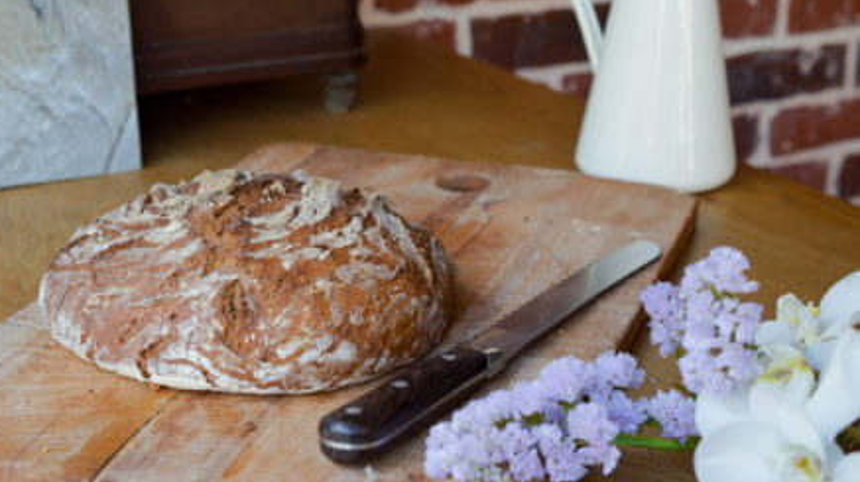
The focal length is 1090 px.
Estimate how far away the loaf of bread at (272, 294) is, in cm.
70.0
